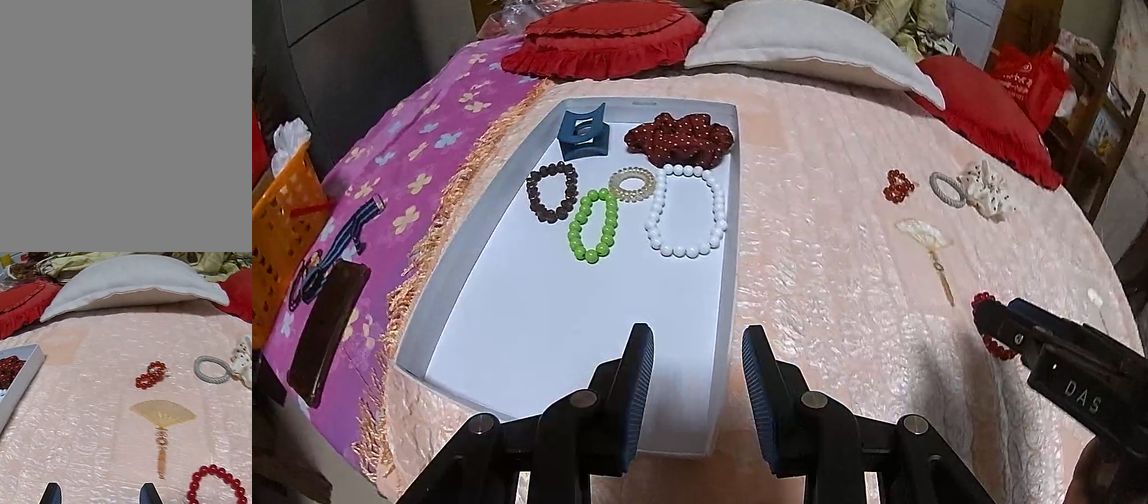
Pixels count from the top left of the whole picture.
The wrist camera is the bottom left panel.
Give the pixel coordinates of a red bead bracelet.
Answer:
(219, 502)

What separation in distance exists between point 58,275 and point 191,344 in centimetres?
74.1

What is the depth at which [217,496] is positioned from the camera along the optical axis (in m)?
0.166

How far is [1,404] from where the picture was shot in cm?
25.3

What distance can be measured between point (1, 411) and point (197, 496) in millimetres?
251

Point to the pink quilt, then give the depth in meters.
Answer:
(95,380), 0.314 meters

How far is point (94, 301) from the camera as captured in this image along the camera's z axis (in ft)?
1.581

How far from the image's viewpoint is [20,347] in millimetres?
373

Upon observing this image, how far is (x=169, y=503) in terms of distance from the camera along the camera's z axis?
0.166m

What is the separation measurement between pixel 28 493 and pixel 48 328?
1.315 feet

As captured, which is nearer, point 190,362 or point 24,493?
point 24,493

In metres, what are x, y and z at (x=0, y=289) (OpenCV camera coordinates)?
(-0.574, -0.472, 0.902)

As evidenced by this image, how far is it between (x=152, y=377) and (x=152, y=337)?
0.395ft

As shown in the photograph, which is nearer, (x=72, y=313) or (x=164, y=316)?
(x=164, y=316)

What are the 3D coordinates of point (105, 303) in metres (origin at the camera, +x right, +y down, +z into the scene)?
(-0.044, -0.174, 0.494)

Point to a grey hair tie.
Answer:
(213, 370)

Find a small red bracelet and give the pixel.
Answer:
(151,374)

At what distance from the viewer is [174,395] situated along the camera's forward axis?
0.275m

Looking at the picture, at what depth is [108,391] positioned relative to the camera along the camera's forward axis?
29.3cm

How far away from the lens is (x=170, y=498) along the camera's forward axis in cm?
17.1

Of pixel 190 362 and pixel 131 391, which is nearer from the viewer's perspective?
pixel 131 391

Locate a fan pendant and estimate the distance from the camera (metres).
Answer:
(164, 417), 0.247 metres
